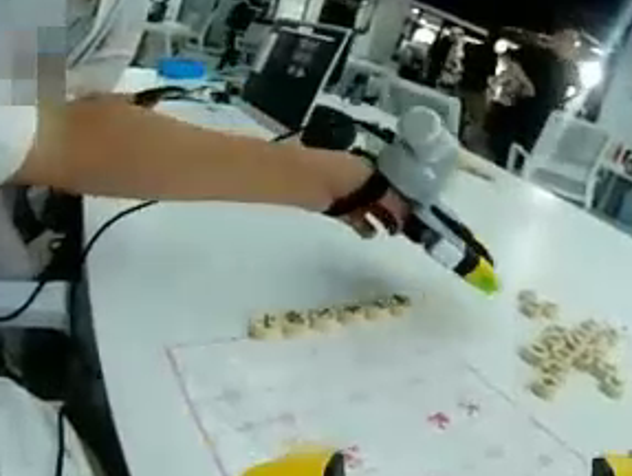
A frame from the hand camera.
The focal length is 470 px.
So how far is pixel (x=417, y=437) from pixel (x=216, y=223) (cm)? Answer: roughly 36.5 cm
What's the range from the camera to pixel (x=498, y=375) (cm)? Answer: Roughly 39.4 cm.
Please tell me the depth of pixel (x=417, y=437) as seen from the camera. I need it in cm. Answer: Its depth is about 31.4 cm.
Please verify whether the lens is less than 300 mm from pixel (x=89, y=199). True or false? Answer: false
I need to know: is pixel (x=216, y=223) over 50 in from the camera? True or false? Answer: false
